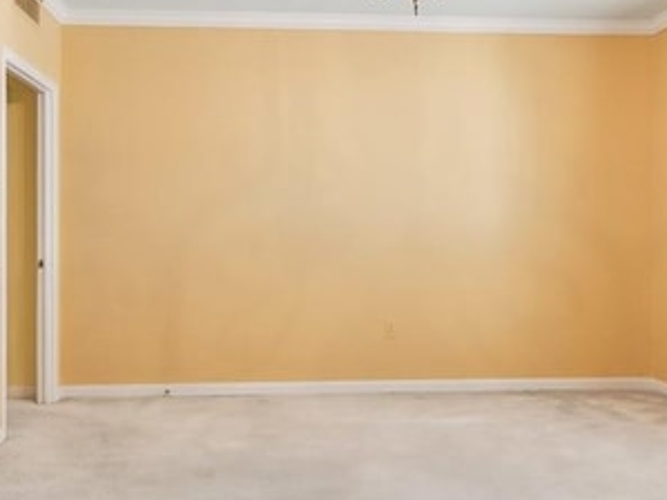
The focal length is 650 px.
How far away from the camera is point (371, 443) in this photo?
3665mm

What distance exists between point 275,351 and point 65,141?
211 centimetres

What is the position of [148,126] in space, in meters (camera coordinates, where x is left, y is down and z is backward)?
(1.34, -0.89, -4.53)

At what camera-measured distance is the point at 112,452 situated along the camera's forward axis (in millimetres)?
3408

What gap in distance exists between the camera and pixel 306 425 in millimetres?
3963

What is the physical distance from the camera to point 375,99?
15.6 feet

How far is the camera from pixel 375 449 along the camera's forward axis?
355cm

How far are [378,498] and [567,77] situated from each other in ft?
11.5

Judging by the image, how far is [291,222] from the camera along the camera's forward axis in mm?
4692

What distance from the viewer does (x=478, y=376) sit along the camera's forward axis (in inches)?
193

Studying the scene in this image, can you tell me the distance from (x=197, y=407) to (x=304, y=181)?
1.74m

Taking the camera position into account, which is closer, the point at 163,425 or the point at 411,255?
the point at 163,425

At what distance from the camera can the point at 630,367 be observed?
505 cm

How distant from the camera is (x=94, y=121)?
4474 mm

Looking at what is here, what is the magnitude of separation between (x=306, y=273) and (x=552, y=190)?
1.93 m

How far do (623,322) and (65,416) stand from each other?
4.02 meters

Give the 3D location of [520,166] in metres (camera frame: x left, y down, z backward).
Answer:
(-1.37, -0.63, -4.92)

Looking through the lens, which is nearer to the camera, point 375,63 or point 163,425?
point 163,425

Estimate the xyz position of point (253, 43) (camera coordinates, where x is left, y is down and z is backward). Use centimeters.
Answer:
(59, -149, -461)

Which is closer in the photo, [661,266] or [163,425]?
[163,425]

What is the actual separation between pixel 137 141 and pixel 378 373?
2414 millimetres
